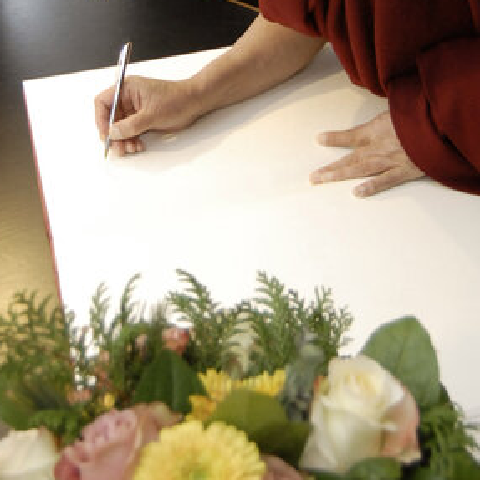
Prompt: In this image, which is closer: the pink rose at (106, 460) or the pen at (117, 91)?
Response: The pink rose

Prompt: What's the distance between the pen at (117, 91) and the pink rose at (106, 460)? (Unit: millimeters)
Response: 589 millimetres

